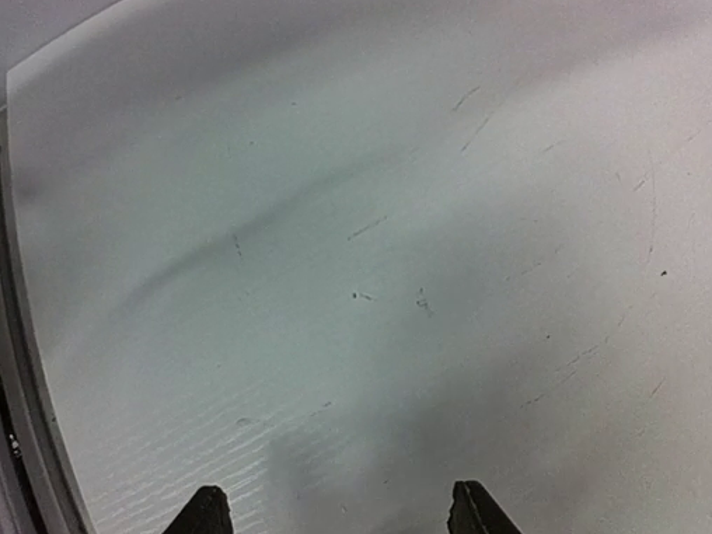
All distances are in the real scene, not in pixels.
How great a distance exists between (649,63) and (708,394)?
146 mm

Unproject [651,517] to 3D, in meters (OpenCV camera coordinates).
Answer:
(0.087, 0.073, 0.110)

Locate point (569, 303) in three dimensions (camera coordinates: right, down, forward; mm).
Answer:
(66, 11, 140)

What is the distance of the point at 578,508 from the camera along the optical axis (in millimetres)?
115

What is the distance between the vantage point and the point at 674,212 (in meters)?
0.148

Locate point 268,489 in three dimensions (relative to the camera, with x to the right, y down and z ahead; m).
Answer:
(-0.025, 0.063, 0.125)

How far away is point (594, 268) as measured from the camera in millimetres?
143

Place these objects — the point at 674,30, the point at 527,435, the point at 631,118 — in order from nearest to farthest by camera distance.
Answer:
1. the point at 527,435
2. the point at 631,118
3. the point at 674,30

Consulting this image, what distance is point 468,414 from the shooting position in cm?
13.0

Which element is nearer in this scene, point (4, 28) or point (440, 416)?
point (440, 416)

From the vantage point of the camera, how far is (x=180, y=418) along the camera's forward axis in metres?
0.136

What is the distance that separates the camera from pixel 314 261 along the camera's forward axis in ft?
0.503

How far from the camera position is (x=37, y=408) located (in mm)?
142

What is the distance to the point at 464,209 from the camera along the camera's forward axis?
0.512 feet

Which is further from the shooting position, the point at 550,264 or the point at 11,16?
the point at 11,16

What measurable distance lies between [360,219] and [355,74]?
0.069 m

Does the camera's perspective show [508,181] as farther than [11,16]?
No

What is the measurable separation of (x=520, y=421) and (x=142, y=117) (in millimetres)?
188

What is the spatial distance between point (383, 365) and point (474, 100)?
107mm

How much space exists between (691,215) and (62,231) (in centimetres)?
24.2

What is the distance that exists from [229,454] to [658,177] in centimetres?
17.6

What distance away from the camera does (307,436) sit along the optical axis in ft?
0.430

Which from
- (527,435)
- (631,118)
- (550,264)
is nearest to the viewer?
(527,435)
